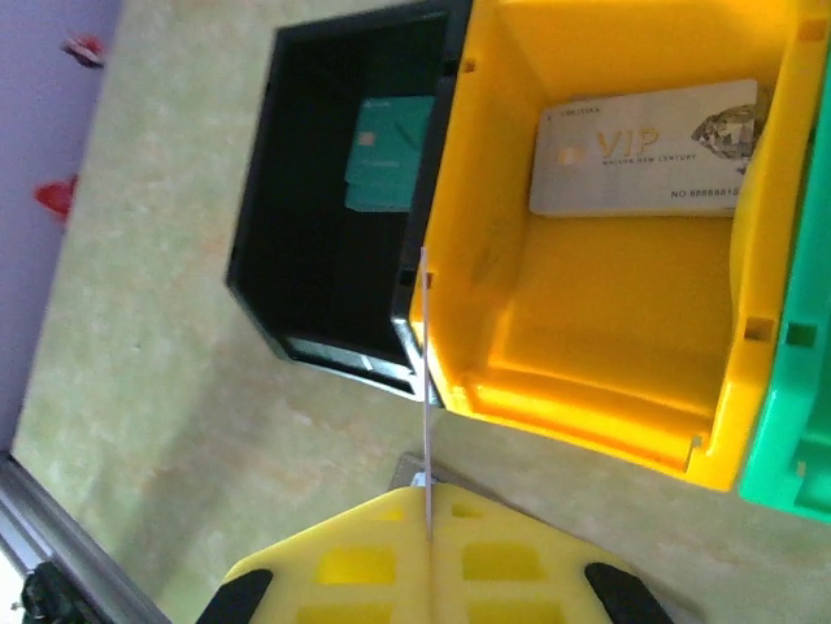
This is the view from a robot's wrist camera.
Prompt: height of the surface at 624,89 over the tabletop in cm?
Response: It's 1.7 centimetres up.

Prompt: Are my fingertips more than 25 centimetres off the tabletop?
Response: no

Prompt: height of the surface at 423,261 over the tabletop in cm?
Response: It's 8.2 centimetres up.

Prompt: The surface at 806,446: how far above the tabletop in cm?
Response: It's 5.8 centimetres up.

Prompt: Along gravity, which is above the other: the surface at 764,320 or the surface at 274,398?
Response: The surface at 764,320 is higher.

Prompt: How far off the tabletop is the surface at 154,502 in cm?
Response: It's 0.0 centimetres up.

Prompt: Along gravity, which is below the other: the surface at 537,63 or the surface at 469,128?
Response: It's the surface at 537,63.

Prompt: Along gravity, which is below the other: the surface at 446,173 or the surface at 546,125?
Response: It's the surface at 546,125.

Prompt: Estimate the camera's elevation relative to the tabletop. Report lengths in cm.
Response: It's 25.1 centimetres up.

